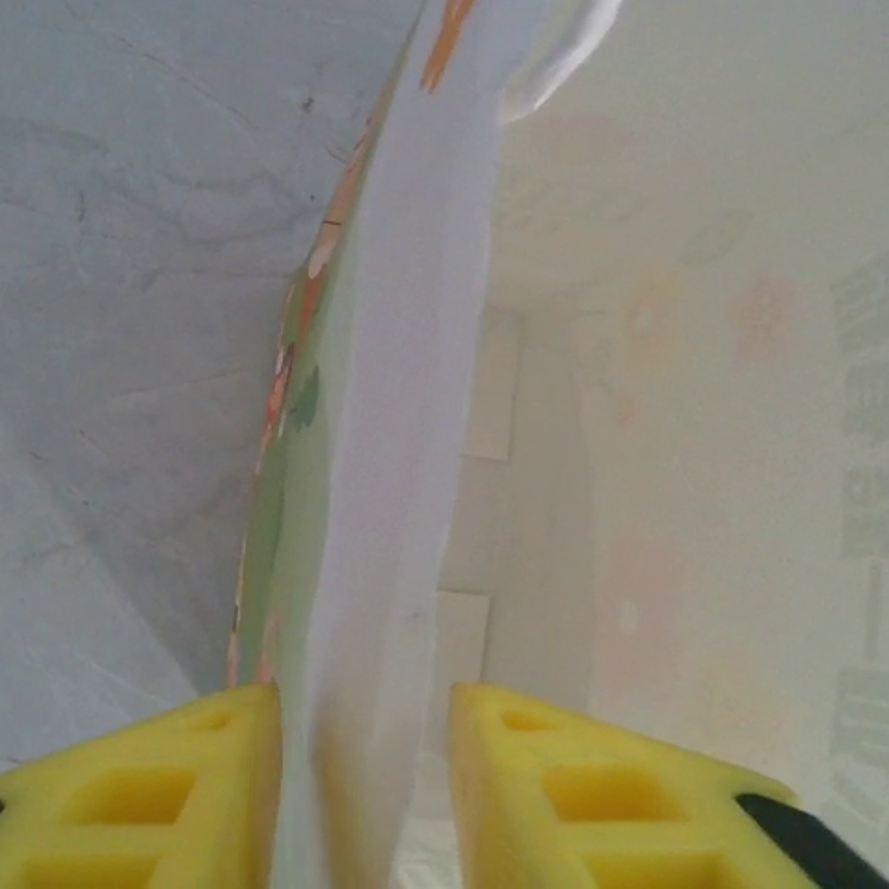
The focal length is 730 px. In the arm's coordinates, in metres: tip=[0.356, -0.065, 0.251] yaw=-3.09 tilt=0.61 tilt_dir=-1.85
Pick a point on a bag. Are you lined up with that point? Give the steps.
Bag: pixel (620, 391)
Going straight down, the gripper lands at: (243, 590)
Error right in the picture ~ 0.131 m
Error up in the picture ~ 0.075 m
Picture right, in the arm's axes = (cos(yaw), sin(yaw)) = (cos(-3.09), sin(-3.09)) = (-0.999, -0.052)
Picture up, in the arm's axes = (-sin(yaw), cos(yaw)) = (0.052, -0.999)
Move = error right * picture right + error up * picture up = 0.131 * (-0.999, -0.052) + 0.075 * (0.052, -0.999) = (-0.127, -0.082) m
Goal = tip + move = (0.356, -0.065) + (-0.127, -0.082) = (0.229, -0.147) m
Length of the move = sqrt((-0.127)**2 + (-0.082)**2) = 0.151 m
Lined up (within 0.02 m)? 0.151 >= 0.02, so no
